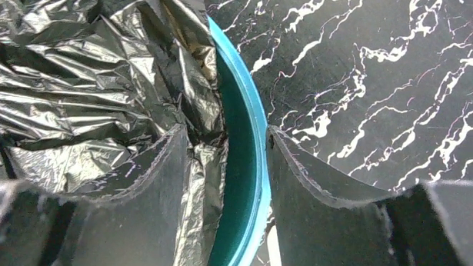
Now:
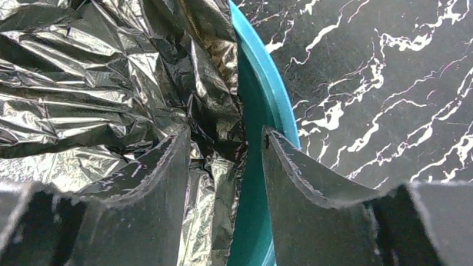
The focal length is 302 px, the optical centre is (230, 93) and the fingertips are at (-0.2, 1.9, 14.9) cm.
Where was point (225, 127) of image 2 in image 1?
[209, 119]
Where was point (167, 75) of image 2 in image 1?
[160, 75]
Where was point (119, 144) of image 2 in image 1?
[124, 138]
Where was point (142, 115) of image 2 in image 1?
[143, 114]
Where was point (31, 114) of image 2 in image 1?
[52, 114]
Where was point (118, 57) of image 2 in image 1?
[122, 63]
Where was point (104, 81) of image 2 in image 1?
[112, 84]
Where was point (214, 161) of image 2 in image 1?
[202, 150]
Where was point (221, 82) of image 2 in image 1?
[203, 80]
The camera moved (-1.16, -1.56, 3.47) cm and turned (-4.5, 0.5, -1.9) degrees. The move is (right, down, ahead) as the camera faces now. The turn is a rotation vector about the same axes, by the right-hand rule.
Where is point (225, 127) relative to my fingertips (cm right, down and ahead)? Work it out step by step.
Match in image 1: (209, 119)
Lens distortion: small
With the camera's turn undone = (209, 119) rotated by (4.5, -0.5, 1.9) degrees = (206, 94)
Disparity in y = 94 − 127 = -33 px
Pixels from centre = 94 − 93 = 1 px
Depth = (focal length × move down − pixels from centre × move ahead) / disparity = (302 × (-1.56) − 1 × 3.47) / (-33) = (-471.12 − 3.47) / (-33) = -474.59 / (-33) = 14.4 cm
Right of the camera = (x − centre x) × depth / focal length = (225 − 230) × 14.4 / 302 = -0.2 cm
Down from the camera = (y − centre y) × depth / focal length = (127 − 93) × 14.4 / 302 = 1.6 cm
Offset = (right, down, depth) − fingertips = (-0.2, 1.6, 14.4) − (-0.2, 1.9, 14.9) = (0.0, -0.3, -0.5) cm
Would closing now pinch that exact spot? yes
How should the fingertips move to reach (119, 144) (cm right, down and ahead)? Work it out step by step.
Match in image 1: (124, 138)
Lens distortion: small
With the camera's turn undone = (124, 138) rotated by (4.5, -0.5, 1.9) degrees = (121, 111)
Disparity in y = 111 − 144 = -33 px
Pixels from centre = 111 − 93 = 18 px
Depth = (focal length × move down − pixels from centre × move ahead) / disparity = (302 × (-1.56) − 18 × 3.47) / (-33) = (-471.12 − 62.46) / (-33) = -533.58 / (-33) = 16.2 cm
Right of the camera = (x − centre x) × depth / focal length = (119 − 230) × 16.2 / 302 = -6.0 cm
Down from the camera = (y − centre y) × depth / focal length = (144 − 93) × 16.2 / 302 = 2.7 cm
Offset = (right, down, depth) − fingertips = (-6.0, 2.7, 16.2) − (-0.2, 1.9, 14.9) = (-5.8, 0.8, 1.3) cm
Would closing now pinch that exact spot? no
